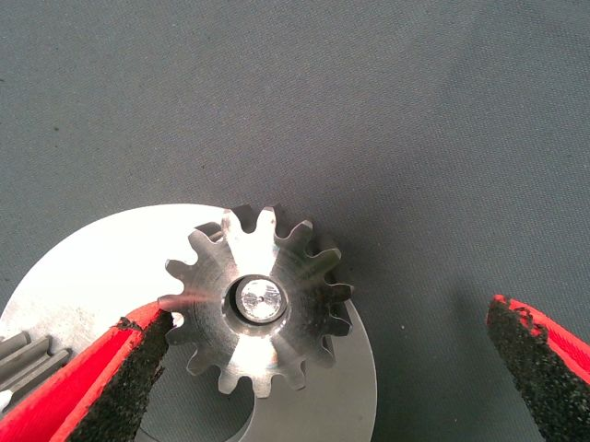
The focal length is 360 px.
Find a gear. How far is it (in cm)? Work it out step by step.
Location: (256, 303)
Edges: (160, 297), (344, 306)
Span in pixels = √((344 − 160)² + (306 − 297)²) = 184 px
Real span ≈ 4.5 cm
Depth = focal length × real span / span in pixels = 360 × 4.5 / 184 = 8.8 cm
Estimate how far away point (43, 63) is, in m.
0.123
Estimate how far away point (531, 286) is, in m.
0.133
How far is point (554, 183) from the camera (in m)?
0.131
